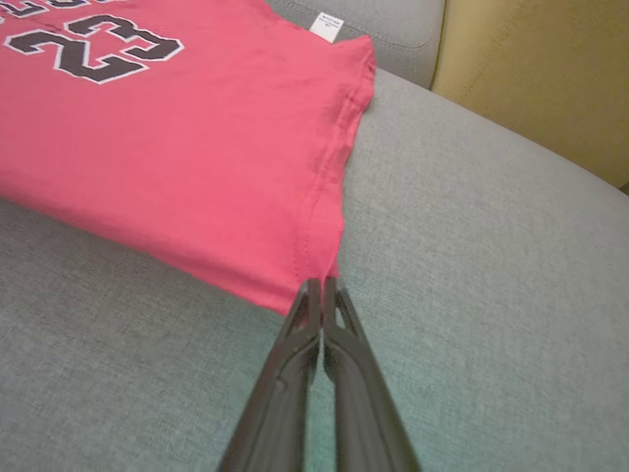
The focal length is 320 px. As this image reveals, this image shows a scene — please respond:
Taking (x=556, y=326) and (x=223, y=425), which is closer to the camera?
(x=223, y=425)

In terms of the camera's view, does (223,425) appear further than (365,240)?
No

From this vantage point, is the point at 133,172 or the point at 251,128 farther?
the point at 251,128

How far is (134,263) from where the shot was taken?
14.7 centimetres

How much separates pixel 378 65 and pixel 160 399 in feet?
1.638

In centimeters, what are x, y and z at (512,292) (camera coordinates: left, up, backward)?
(-12.2, -3.4, -19.4)

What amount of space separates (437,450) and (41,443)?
158mm

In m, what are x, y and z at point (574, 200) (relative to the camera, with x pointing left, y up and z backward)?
(-0.230, 0.032, -0.282)

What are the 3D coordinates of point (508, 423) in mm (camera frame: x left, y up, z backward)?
(-95, -92, -148)

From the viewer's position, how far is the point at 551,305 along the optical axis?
19.6 centimetres

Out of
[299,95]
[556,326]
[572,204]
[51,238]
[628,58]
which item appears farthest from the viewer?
[628,58]

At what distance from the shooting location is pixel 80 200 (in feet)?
0.464

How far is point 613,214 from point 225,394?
1.208 feet

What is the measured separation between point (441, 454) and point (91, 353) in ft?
0.508

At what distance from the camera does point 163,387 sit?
125 millimetres

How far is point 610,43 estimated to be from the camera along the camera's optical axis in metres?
0.338

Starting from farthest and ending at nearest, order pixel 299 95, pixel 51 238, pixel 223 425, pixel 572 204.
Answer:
pixel 572 204 > pixel 299 95 > pixel 51 238 > pixel 223 425

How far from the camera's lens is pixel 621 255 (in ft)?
0.826

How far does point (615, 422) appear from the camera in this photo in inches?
6.41

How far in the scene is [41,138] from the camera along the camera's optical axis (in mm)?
158

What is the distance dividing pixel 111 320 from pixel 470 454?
0.169 meters

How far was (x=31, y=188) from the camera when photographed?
14.0 centimetres

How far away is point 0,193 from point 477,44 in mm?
502
